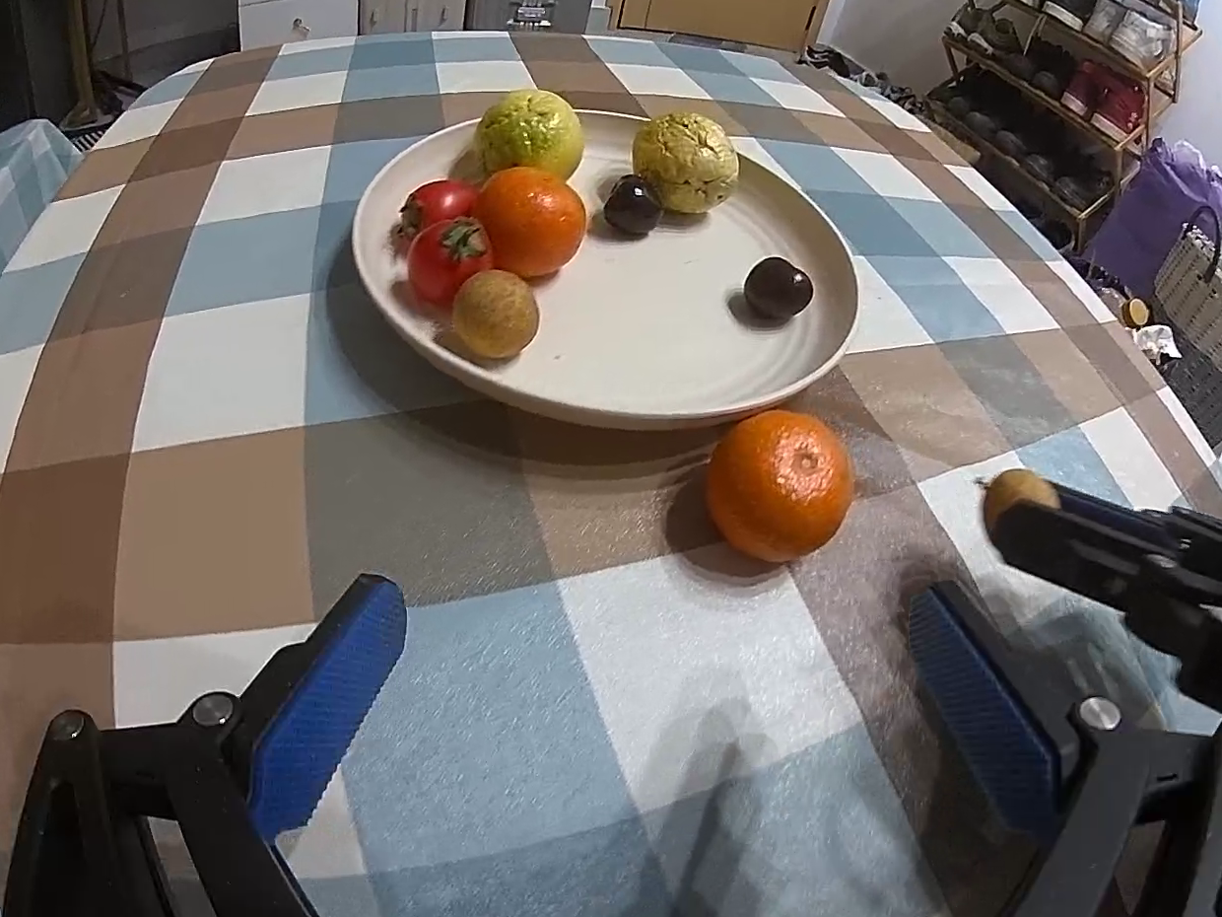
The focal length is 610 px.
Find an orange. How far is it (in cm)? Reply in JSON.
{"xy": [779, 483], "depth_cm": 15.0}
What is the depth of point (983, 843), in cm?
11.9
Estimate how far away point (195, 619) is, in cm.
11.7
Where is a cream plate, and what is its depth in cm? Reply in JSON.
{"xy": [647, 336], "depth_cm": 21.6}
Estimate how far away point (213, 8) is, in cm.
123.9
